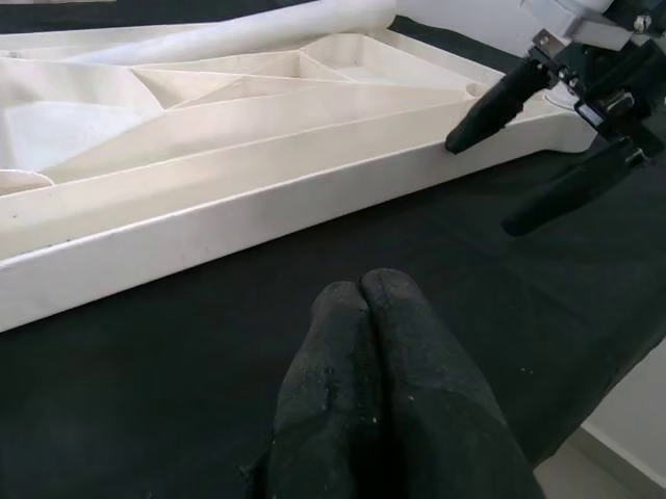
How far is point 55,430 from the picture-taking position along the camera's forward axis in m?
0.147

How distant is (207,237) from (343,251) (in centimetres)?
7.6

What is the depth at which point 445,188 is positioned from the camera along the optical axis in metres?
0.294

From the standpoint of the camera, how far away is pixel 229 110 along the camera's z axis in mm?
270

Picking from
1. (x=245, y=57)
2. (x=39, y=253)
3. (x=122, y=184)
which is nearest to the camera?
(x=39, y=253)

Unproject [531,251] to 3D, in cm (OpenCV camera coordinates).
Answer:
(11.5, 0.1, 25.3)

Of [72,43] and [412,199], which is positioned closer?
[412,199]

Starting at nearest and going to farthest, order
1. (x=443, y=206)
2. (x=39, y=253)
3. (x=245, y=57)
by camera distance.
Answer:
(x=39, y=253) → (x=443, y=206) → (x=245, y=57)

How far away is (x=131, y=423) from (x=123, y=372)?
2.3 cm

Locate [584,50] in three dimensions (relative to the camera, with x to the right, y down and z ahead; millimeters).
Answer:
(121, -97, 208)

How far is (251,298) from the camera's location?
0.663 feet

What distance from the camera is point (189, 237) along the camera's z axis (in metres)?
0.182

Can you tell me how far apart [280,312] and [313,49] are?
1.175ft

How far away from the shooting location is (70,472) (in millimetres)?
137

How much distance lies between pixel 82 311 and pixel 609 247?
0.288 metres

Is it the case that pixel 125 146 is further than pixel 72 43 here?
No

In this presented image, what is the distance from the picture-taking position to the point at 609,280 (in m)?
0.240

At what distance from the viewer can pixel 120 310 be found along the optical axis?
18.7cm

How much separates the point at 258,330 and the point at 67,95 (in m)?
0.261

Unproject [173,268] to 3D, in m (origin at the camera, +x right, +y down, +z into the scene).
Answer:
(-0.074, 0.009, 0.192)

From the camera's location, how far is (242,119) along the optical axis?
0.903 feet

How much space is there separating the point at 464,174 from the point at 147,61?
29.0 cm

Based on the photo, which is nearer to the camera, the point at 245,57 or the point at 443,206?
the point at 443,206
